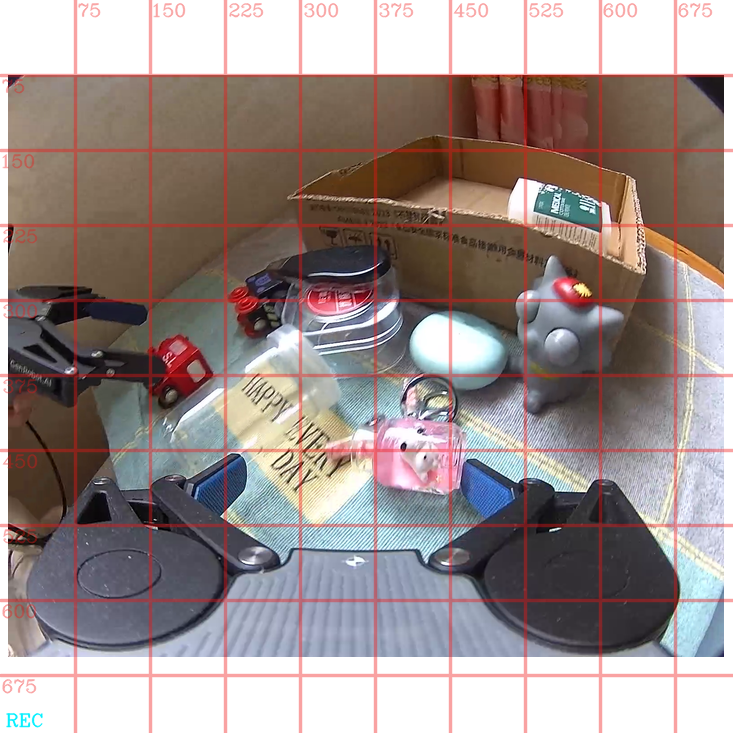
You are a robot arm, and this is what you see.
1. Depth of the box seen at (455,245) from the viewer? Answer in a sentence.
Seen from the camera, the box seen at (455,245) lies at a depth of 180 millimeters.
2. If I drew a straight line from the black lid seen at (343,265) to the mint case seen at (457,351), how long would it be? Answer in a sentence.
Going straight from the black lid seen at (343,265) to the mint case seen at (457,351) covers 88 millimeters.
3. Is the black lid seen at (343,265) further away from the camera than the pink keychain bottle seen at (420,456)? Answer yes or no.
yes
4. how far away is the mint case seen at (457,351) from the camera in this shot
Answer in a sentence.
In camera coordinates, the mint case seen at (457,351) has a depth of 179 millimeters.
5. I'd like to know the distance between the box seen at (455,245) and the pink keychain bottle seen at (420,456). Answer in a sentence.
The 3D distance between the box seen at (455,245) and the pink keychain bottle seen at (420,456) comes to 125 millimeters.
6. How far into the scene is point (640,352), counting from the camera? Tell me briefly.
The camera is separated from point (640,352) by 172 millimeters.
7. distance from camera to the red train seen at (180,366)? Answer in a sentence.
Measured from the camera, the red train seen at (180,366) is 217 millimeters away.
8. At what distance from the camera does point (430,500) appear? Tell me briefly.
Looking through the camera, point (430,500) is about 153 millimeters away.
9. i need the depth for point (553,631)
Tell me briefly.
The distance from the camera to point (553,631) is 32 millimeters.
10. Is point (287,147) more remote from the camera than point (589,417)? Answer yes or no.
yes
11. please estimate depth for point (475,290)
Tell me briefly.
Looking through the camera, point (475,290) is about 196 millimeters away.
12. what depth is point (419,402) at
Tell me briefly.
The range from the camera to point (419,402) is 187 millimeters.
